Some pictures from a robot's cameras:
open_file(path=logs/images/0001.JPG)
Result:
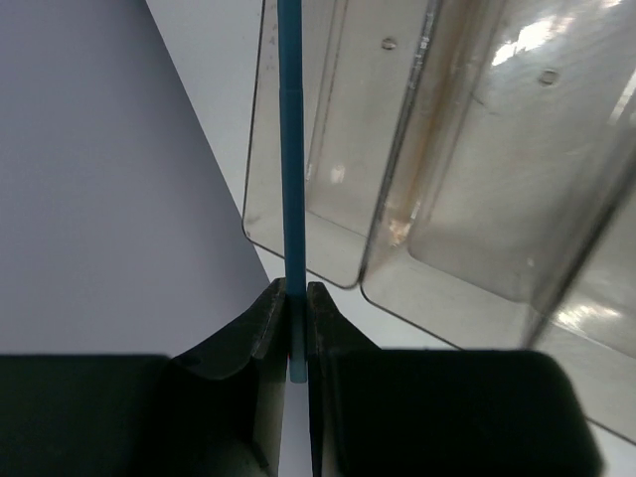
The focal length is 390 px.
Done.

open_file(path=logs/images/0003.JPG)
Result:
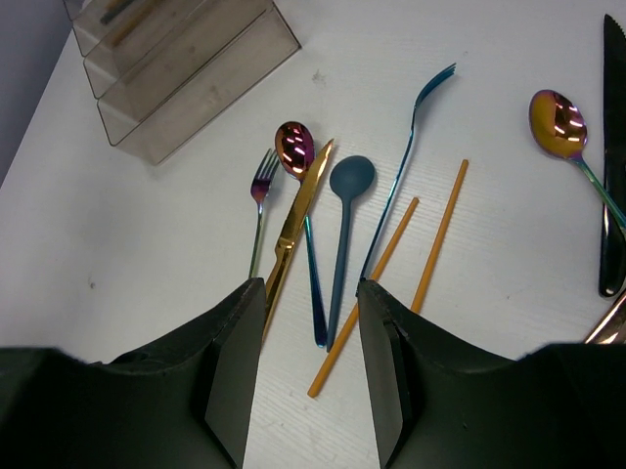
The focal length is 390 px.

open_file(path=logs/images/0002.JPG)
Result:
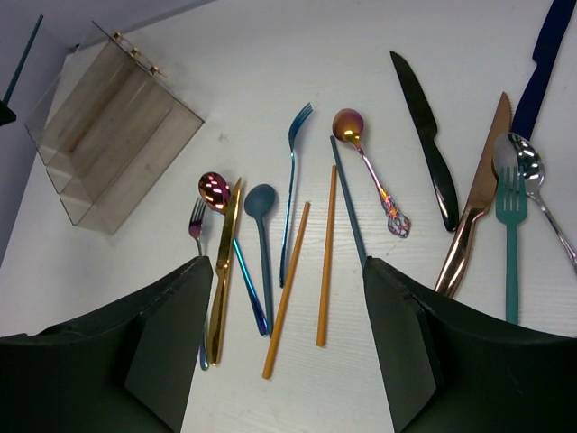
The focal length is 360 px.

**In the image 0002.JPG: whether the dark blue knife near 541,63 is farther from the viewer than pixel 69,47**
no

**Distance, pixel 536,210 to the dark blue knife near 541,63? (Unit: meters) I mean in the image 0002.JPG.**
approx 0.138 m

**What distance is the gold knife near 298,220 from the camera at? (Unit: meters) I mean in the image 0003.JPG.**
That's 0.358 m.

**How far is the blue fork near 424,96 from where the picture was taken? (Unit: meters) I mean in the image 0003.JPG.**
Roughly 0.334 m.

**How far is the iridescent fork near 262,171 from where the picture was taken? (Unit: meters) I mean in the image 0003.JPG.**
Looks like 0.379 m.

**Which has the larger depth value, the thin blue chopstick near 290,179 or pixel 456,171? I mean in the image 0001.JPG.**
Looks like pixel 456,171.

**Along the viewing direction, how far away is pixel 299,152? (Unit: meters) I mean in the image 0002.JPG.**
0.414 m or so.

